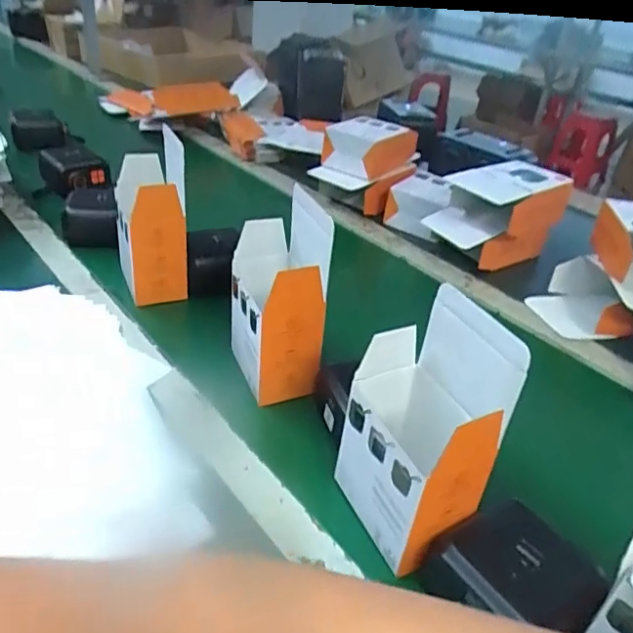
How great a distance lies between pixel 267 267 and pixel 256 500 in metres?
0.24

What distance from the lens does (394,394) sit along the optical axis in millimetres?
456

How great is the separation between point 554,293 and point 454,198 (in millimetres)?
194

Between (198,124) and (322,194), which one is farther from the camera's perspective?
(198,124)

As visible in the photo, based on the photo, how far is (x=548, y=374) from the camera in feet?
2.73

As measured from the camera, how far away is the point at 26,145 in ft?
3.58

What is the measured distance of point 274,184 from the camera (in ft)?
3.84

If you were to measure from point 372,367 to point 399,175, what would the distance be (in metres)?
0.57

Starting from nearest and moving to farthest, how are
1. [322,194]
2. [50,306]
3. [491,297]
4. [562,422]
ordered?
[50,306] → [491,297] → [562,422] → [322,194]

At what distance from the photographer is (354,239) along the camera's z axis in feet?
3.03

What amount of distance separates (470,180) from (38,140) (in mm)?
810

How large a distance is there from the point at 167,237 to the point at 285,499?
1.043ft

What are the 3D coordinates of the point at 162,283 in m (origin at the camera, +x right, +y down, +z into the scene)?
(-0.190, -0.040, 0.695)

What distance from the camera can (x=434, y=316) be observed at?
0.42 metres

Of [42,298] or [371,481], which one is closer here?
[371,481]

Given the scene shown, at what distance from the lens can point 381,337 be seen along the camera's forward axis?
411 millimetres

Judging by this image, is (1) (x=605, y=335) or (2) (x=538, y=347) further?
(2) (x=538, y=347)

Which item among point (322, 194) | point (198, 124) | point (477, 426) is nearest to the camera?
point (477, 426)

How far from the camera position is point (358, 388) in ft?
1.41

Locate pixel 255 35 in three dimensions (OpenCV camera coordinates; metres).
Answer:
(-0.255, -1.172, 2.351)

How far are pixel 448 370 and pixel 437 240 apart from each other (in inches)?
19.21

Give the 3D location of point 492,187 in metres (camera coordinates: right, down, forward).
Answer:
(0.234, -0.171, 0.747)

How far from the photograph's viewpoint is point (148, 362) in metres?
0.58
